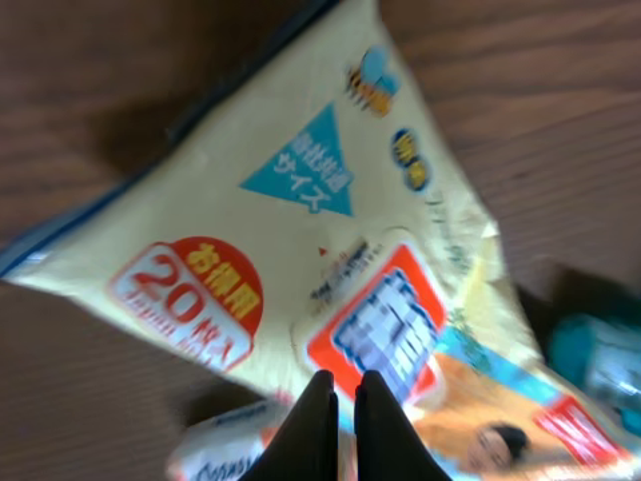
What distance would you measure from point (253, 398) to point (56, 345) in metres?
0.087

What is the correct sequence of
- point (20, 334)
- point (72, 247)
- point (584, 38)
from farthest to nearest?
point (20, 334) → point (584, 38) → point (72, 247)

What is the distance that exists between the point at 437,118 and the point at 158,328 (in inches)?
4.97

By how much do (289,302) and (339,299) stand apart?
0.050 ft

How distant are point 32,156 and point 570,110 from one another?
0.705ft

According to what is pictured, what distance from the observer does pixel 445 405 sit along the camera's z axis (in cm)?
16.4

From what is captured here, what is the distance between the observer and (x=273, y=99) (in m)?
0.123

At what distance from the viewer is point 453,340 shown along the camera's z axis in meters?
0.161

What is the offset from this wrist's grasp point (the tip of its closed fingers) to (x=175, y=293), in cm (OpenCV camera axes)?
(-4.3, -2.0, 2.3)

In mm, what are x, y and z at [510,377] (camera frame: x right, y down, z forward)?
(69, 50, 154)

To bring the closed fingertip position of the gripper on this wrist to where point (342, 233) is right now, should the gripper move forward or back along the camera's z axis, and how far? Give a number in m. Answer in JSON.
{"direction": "forward", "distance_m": 0.036}

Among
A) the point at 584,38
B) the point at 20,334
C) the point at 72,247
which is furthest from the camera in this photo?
the point at 20,334

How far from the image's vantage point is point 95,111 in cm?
17.2

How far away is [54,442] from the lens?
19.8 cm

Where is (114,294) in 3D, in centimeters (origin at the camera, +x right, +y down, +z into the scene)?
(-5.4, 1.4, 11.7)

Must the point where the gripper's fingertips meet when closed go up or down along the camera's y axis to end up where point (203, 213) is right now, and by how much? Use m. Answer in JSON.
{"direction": "up", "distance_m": 0.041}

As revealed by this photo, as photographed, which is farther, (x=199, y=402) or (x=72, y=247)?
(x=199, y=402)

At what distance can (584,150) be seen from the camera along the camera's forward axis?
0.561 ft

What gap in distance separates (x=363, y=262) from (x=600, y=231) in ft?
0.377

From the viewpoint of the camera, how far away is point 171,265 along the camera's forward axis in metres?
0.117

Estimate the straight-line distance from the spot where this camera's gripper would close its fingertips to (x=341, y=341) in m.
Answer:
0.032

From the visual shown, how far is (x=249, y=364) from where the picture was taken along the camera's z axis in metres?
0.124

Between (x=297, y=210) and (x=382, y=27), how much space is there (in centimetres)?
8.7

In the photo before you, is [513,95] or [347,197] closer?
[347,197]

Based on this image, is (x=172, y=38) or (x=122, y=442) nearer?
(x=172, y=38)

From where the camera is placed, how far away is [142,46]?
0.550ft

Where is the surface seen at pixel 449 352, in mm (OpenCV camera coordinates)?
(49, 42, 162)
